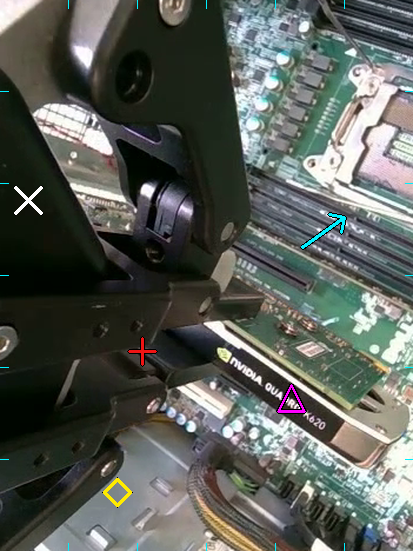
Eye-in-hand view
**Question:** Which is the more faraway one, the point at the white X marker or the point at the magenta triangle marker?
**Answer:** The point at the magenta triangle marker

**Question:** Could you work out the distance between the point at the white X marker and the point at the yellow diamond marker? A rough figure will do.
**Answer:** 24 cm

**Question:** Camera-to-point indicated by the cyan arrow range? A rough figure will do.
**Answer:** 28 cm

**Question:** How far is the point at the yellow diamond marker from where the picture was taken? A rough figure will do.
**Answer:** 26 cm

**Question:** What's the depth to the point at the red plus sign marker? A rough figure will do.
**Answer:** 13 cm

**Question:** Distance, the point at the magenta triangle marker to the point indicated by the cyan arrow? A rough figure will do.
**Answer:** 18 cm

